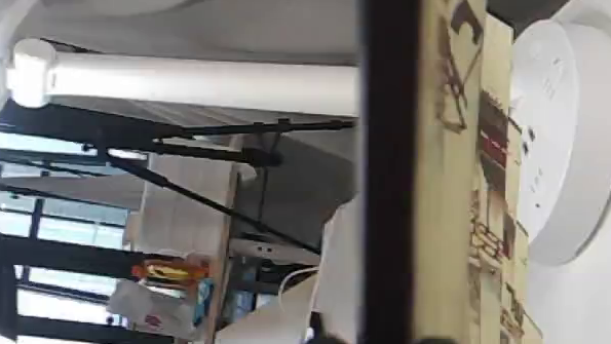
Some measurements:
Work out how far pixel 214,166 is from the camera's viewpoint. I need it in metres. 2.87
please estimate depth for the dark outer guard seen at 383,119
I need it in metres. 0.10
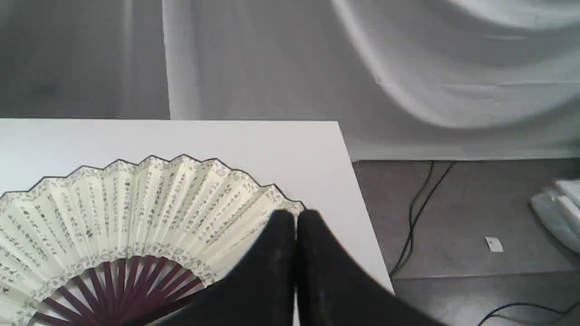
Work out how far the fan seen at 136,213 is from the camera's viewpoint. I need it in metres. 0.61
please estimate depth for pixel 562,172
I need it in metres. 2.04
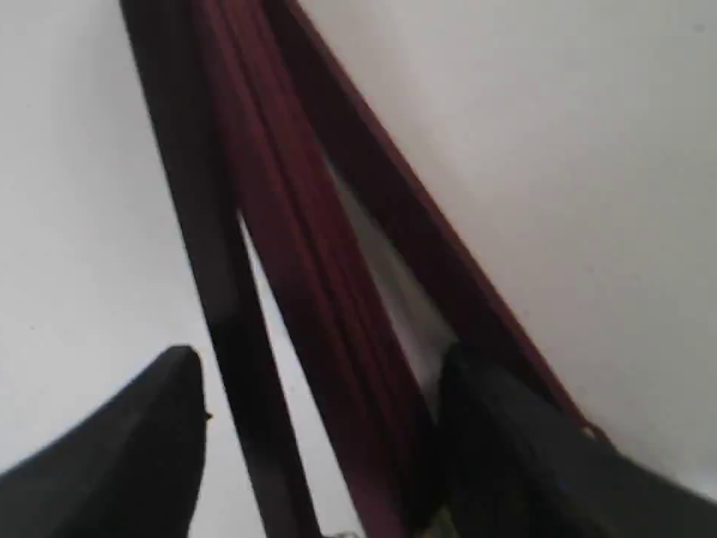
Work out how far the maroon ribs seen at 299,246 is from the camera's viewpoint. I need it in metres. 0.10
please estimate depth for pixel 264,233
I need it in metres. 0.11
